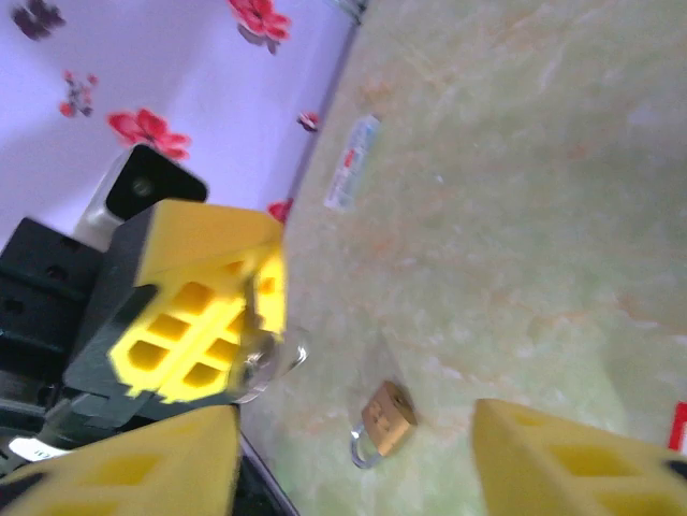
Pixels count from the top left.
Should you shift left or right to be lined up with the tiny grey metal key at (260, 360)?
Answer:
left
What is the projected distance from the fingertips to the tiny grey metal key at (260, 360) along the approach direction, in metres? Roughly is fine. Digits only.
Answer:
0.04
